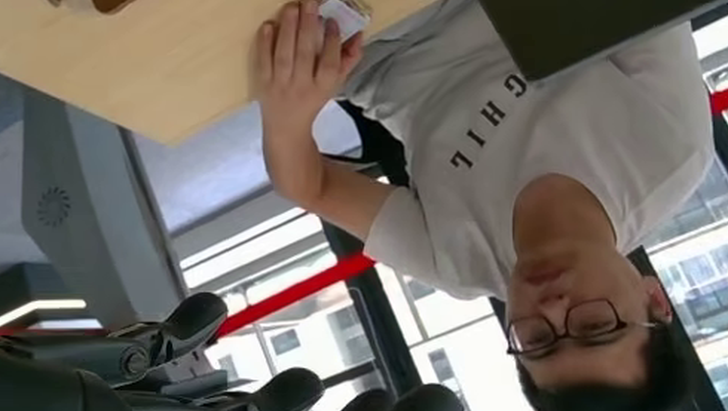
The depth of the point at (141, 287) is 136.9 cm.
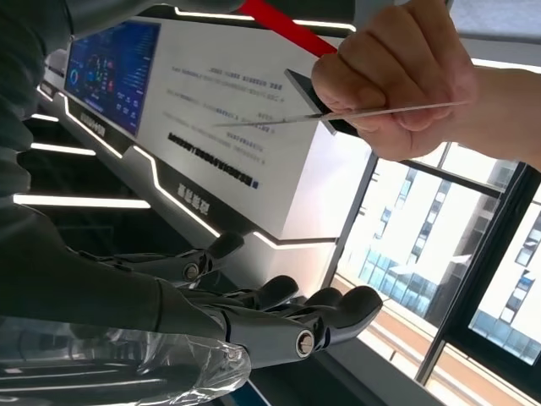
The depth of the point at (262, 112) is 333.2 cm.
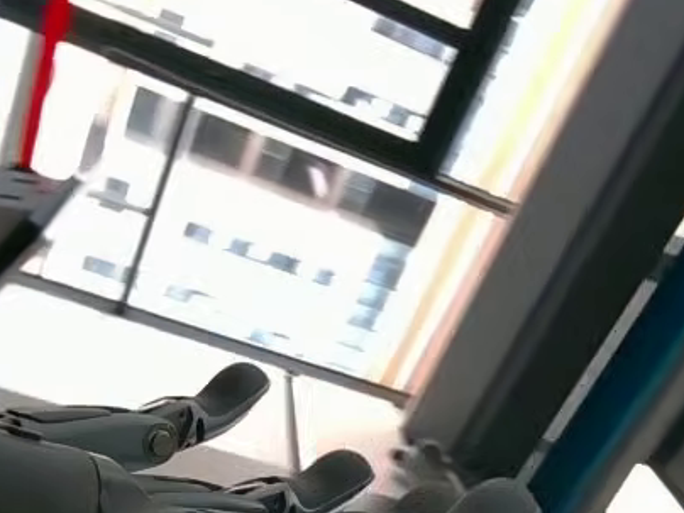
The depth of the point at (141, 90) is 359.5 cm.
